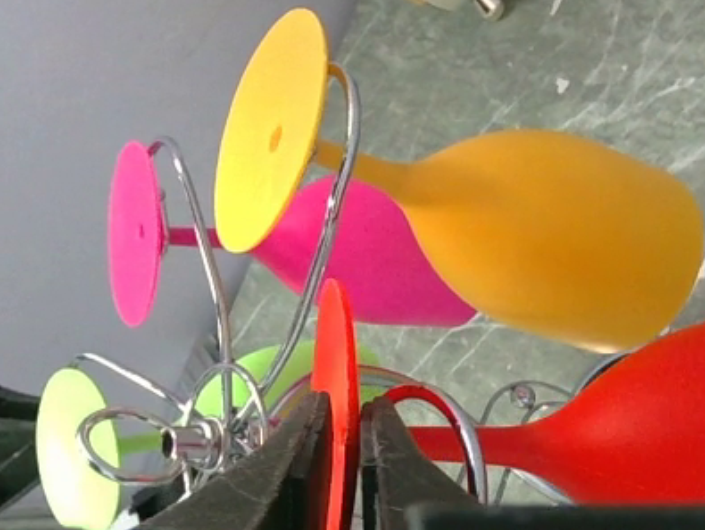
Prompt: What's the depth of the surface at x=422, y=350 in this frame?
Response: Around 62.0cm

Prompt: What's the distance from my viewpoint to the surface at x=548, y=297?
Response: Around 24.7cm

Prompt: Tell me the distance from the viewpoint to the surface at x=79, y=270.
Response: Around 81.1cm

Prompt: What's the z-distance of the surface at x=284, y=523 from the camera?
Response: Around 8.9cm

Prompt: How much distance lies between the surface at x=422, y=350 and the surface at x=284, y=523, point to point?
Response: Around 53.8cm

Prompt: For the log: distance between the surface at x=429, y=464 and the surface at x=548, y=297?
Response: Around 16.0cm

